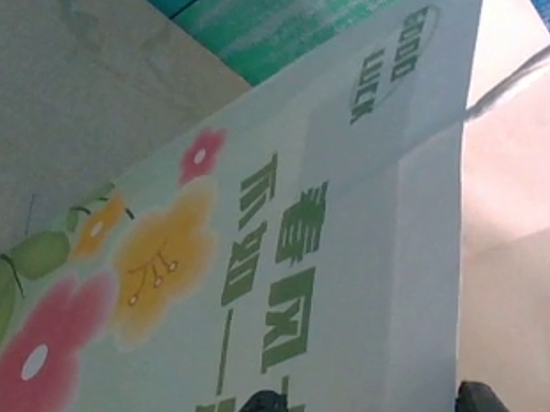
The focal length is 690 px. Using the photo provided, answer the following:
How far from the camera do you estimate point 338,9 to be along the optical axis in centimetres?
47.8

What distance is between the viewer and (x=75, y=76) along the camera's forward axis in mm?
405

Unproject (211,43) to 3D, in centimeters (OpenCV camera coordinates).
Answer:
(-4.6, -12.0, 51.7)

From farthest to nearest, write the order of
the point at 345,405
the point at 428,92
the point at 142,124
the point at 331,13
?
the point at 331,13
the point at 142,124
the point at 428,92
the point at 345,405

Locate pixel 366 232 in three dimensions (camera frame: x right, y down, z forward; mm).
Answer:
(18, 5, 135)

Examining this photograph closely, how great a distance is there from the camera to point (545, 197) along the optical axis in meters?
0.212

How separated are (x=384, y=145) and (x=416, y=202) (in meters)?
0.021

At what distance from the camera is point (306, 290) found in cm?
14.0

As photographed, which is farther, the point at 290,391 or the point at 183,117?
the point at 183,117

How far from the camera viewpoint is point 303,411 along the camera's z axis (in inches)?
4.78

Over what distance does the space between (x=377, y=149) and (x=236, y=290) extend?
4.7cm

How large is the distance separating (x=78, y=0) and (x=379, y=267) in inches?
13.92

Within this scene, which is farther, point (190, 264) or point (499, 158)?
point (499, 158)

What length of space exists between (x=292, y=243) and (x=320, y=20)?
36.3cm

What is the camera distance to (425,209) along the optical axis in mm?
126

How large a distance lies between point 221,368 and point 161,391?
23 millimetres

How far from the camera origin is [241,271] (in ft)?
0.542

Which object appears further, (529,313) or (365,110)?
(529,313)

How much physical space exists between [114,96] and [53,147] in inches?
2.27

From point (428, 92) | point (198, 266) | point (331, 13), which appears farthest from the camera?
point (331, 13)

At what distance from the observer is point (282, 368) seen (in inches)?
5.22

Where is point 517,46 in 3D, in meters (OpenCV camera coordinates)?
(0.063, -0.042, 0.173)

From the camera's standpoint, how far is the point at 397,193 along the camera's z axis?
0.440 feet
